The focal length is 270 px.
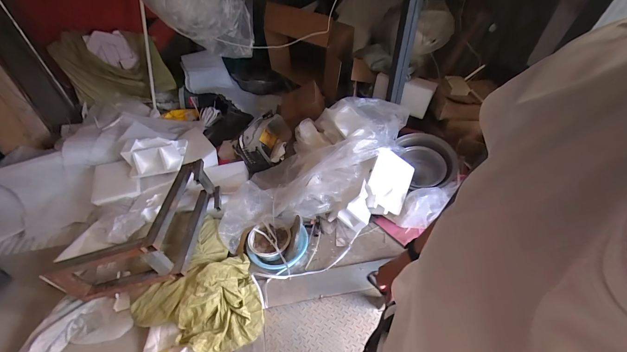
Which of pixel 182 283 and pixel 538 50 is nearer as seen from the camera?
pixel 182 283

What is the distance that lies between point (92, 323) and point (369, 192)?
1399mm

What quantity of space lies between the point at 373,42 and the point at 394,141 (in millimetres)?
1052

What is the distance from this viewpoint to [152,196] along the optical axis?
1674mm

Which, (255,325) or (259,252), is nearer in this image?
(255,325)

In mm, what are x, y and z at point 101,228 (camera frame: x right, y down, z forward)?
(-1157, 287, 1490)

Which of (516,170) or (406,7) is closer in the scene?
(516,170)

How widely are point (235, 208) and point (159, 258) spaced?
19.70 inches

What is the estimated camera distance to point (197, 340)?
1.130 meters

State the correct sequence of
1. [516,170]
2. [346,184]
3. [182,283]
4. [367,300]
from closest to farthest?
[516,170] < [182,283] < [367,300] < [346,184]

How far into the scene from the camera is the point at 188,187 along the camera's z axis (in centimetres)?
171.0

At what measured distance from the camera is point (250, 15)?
140.4cm

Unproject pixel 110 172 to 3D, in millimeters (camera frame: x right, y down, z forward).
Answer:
(-1412, -24, 1902)

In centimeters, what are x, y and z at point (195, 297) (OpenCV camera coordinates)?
(-48.6, 50.1, 112.5)

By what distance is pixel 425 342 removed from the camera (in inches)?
8.79

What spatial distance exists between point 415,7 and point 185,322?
2.046 m

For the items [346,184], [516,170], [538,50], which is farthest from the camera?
[538,50]

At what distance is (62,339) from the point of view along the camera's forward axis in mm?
1189

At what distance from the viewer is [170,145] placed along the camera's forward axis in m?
1.807

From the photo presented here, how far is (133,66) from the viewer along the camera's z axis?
7.770 ft

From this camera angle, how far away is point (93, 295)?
3.742 ft

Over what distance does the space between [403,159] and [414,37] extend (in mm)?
824

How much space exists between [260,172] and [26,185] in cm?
142.9
